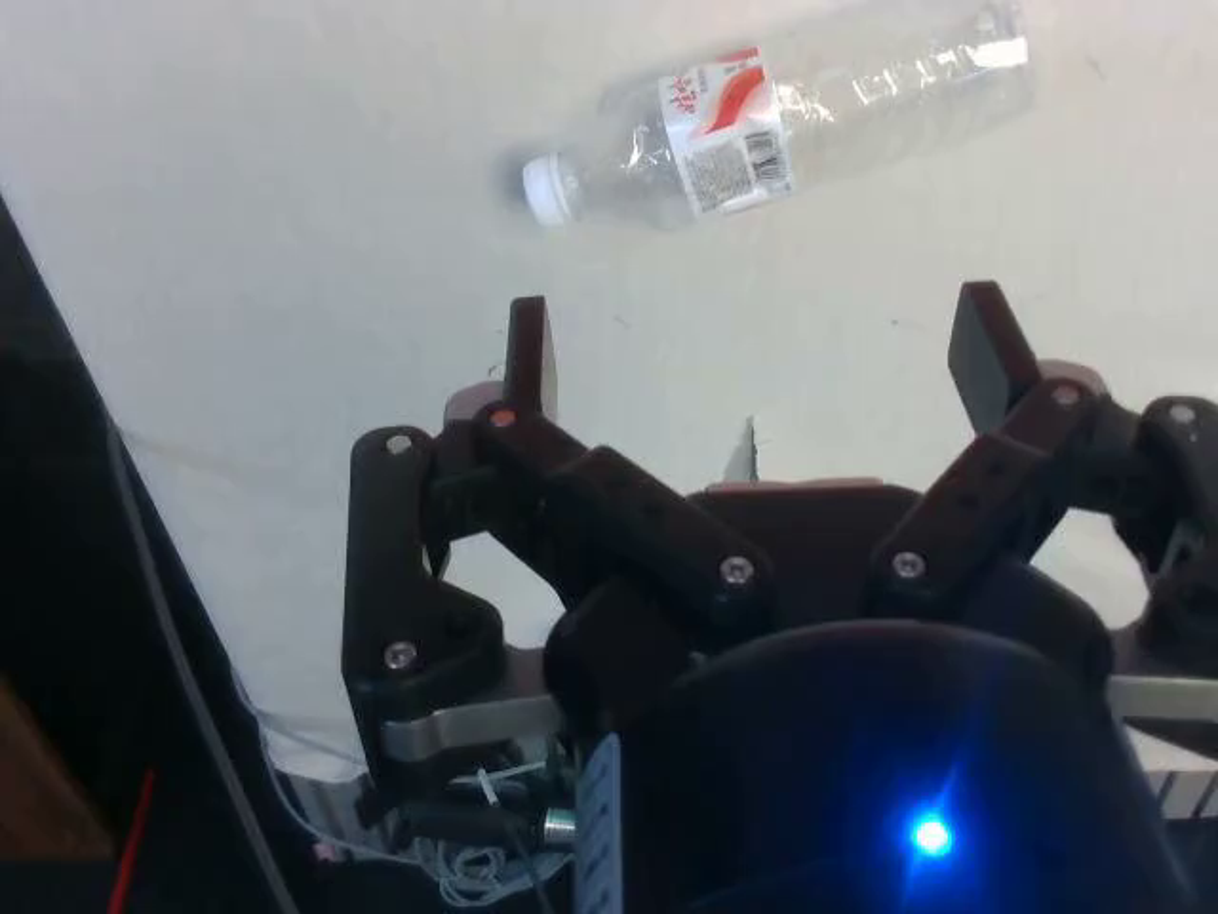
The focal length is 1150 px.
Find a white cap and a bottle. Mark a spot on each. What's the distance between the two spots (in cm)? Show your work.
White cap: at (543, 179), depth ~ 53.3 cm
Bottle: at (872, 84), depth ~ 48.7 cm
Difference in the image plane ~ 14.3 cm
Depth difference = 53.3 - 48.7 = 4.6 cm
Straight-line distance = sqrt(difference in the image plane**2 + depth difference**2) = sqrt(14.3**2 + 4.6**2) = 15.0 cm
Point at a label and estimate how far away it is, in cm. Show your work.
Position in the image: (720, 105)
Opposite edges: (706, 63), (751, 206)
Span in pixels = sqrt((751 - 706)**2 + (206 - 63)**2) = 150 px
Physical span ~ 6.4 cm
Depth = focal length * physical span / span in pixels = 1150 * 6.4 / 150 = 49.1 cm
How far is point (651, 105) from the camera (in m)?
0.510
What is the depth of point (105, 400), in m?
0.669
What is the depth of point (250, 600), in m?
0.797
